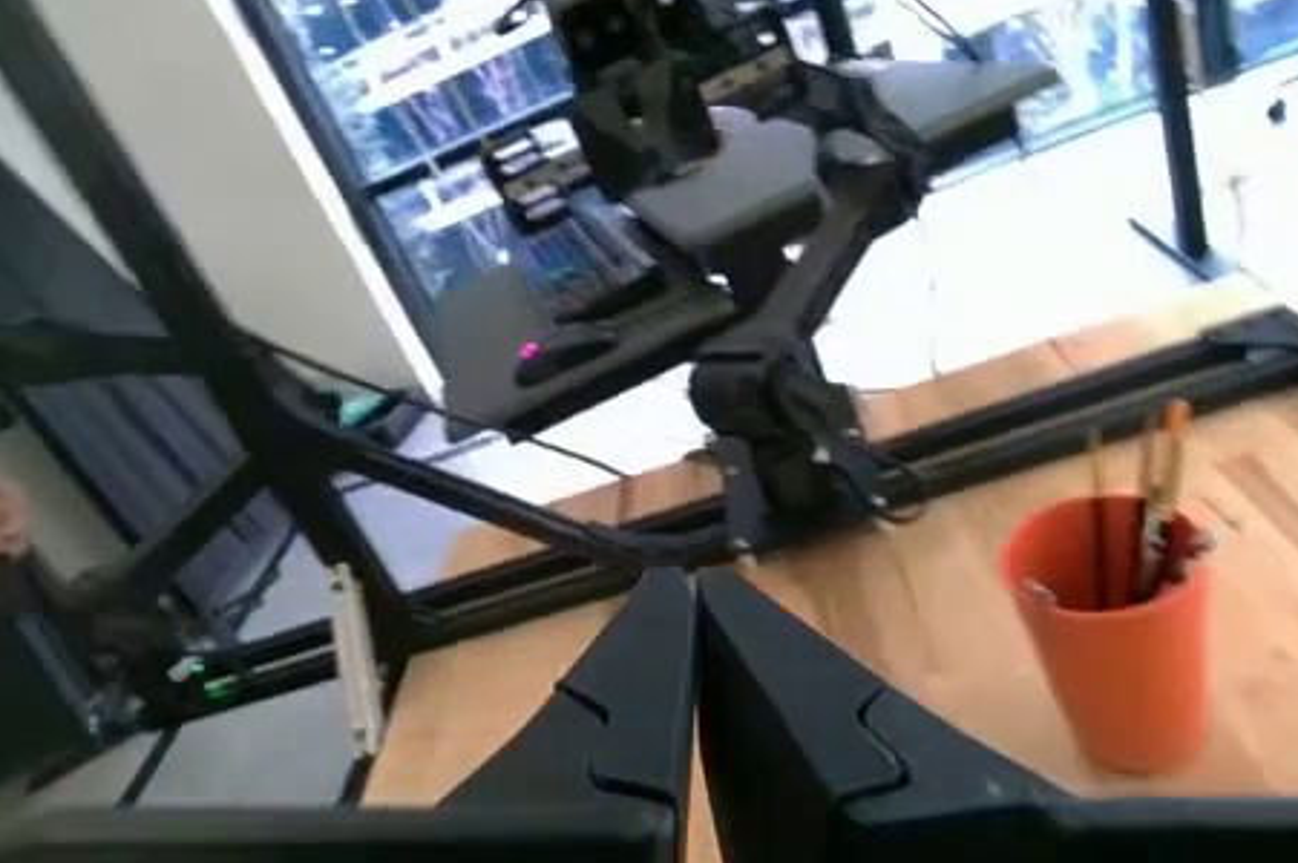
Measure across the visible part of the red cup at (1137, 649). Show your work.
Real size ≈ 13.4 cm
Opposite edges: (1075, 502), (1186, 764)
Apparent size = √((1186 - 1075)² + (764 - 502)²) = 285 px
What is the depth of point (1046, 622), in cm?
41.1
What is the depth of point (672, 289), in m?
1.105
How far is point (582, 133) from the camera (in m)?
0.500
